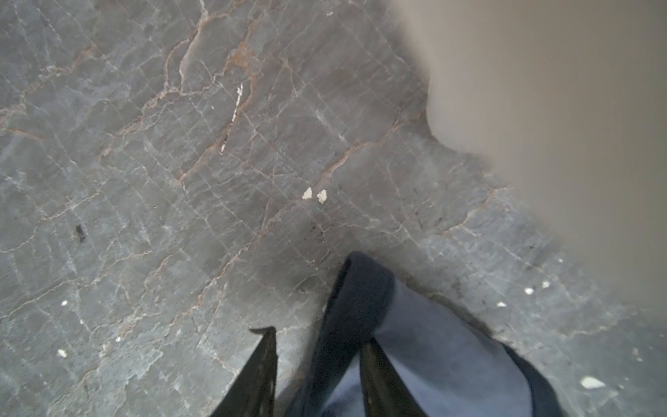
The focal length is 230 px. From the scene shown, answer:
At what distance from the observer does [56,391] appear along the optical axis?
131 mm

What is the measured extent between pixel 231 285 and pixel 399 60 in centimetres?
13.3

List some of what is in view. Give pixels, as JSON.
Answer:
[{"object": "shoulder strap", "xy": [357, 288]}]

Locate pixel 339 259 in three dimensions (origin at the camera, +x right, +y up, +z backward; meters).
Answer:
(0.009, -0.024, -0.115)

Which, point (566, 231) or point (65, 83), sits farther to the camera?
point (65, 83)

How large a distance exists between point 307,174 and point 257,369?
3.03 inches

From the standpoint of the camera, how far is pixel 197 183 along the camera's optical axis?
0.121 meters

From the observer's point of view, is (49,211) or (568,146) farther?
(49,211)

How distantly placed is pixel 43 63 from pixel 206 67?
0.306ft

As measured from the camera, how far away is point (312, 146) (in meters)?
0.115

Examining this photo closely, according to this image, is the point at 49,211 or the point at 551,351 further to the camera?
the point at 49,211

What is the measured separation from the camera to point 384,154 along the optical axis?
11.2cm

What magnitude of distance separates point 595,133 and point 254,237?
0.161 meters

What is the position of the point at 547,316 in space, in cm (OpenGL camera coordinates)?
(10.4, -4.6, -10.7)

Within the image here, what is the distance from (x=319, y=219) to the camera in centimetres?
11.6

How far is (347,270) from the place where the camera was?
0.366 ft

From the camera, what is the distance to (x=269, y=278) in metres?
0.118

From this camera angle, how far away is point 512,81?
105 mm
